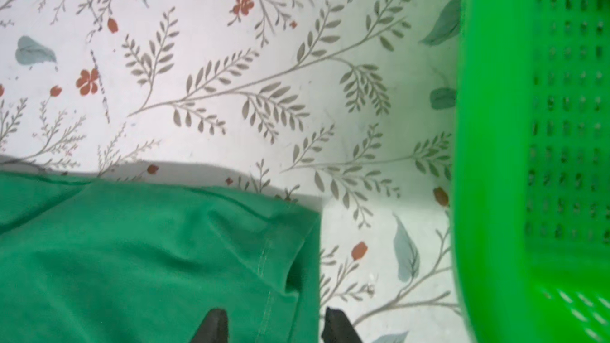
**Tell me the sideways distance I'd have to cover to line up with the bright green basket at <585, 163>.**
148 millimeters to the right

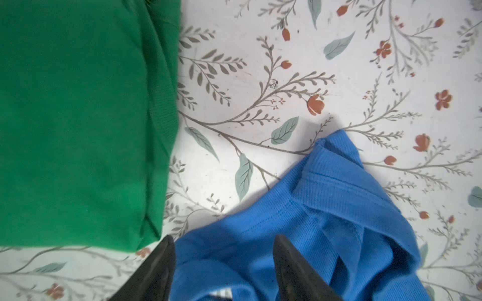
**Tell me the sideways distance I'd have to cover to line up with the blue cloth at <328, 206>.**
78 millimeters to the right

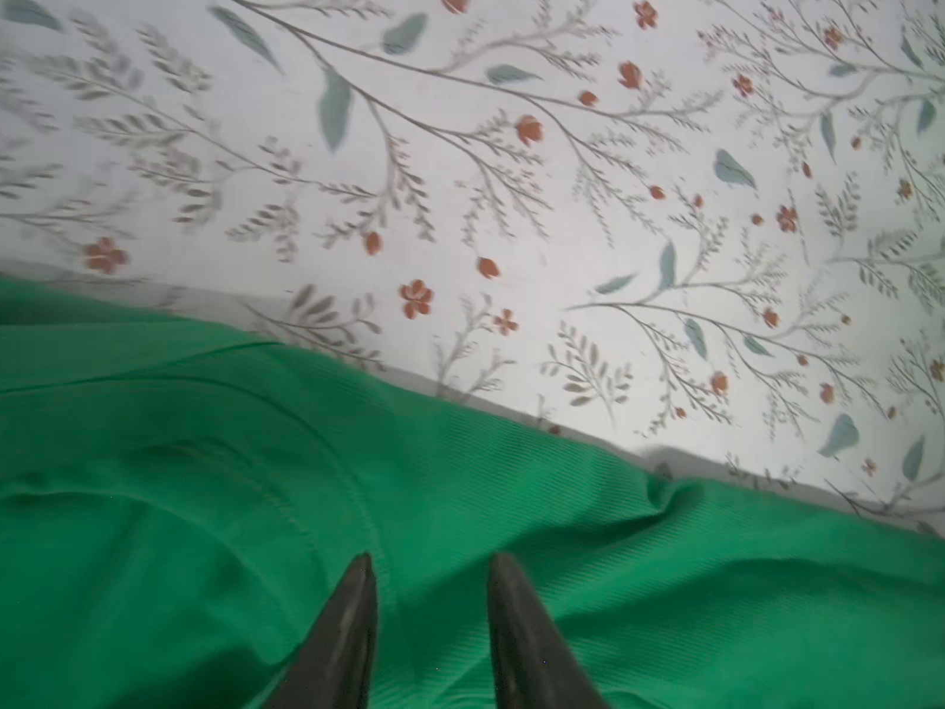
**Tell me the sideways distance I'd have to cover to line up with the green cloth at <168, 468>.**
94 millimeters to the left

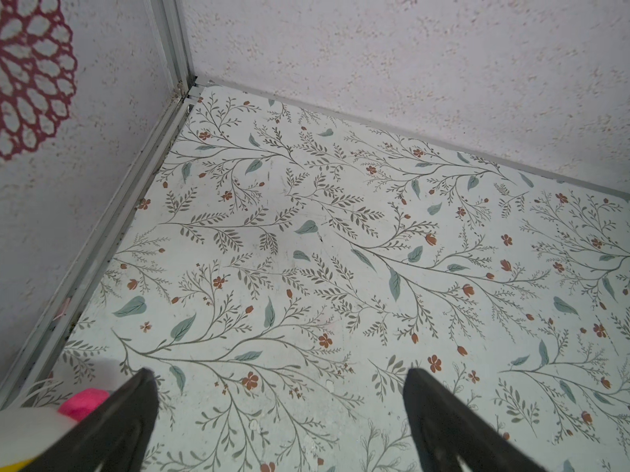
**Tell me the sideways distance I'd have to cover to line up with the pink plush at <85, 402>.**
167 millimeters to the left

